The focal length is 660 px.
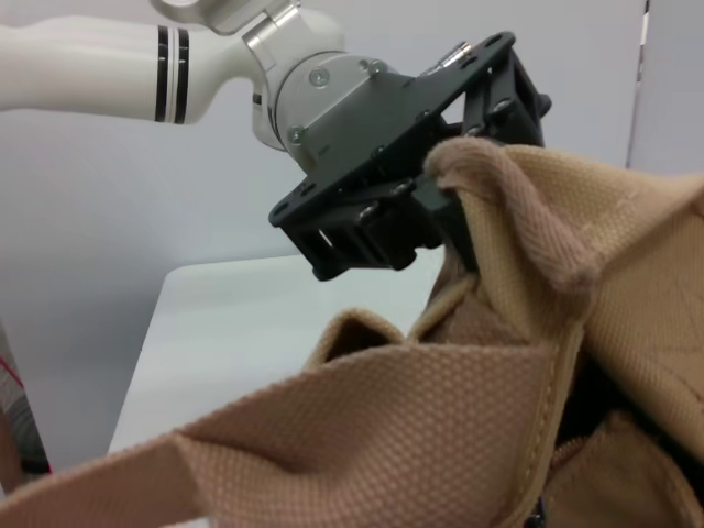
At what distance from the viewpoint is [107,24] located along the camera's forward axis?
0.400 metres

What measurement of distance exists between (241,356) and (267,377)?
0.150 feet

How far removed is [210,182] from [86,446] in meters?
0.424

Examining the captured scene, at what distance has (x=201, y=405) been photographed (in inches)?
22.72

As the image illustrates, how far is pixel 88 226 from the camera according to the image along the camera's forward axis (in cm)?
78.9

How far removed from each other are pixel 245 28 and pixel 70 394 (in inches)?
28.42

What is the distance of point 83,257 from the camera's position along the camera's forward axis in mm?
805

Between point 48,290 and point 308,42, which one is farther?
point 48,290

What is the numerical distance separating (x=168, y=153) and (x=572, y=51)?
0.487m

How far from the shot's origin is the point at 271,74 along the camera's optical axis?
30.9cm

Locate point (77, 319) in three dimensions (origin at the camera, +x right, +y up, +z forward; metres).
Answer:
(-0.352, -0.068, 0.839)

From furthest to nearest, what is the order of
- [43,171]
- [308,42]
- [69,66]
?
[43,171] → [69,66] → [308,42]

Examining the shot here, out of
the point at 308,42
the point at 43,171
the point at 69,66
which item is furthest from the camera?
the point at 43,171

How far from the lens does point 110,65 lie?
39.5 centimetres

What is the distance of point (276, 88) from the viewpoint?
1.019 feet

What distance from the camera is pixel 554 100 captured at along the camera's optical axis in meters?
0.817

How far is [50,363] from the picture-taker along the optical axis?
0.861 metres

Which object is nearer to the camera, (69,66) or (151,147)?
(69,66)

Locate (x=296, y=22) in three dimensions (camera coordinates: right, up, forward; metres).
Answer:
(-0.029, 0.112, 0.309)

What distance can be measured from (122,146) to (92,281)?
17.6 centimetres

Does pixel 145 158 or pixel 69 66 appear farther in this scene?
pixel 145 158

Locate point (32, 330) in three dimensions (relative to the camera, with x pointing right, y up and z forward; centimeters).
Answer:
(-40.6, -8.1, 83.6)

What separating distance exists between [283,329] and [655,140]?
0.514m
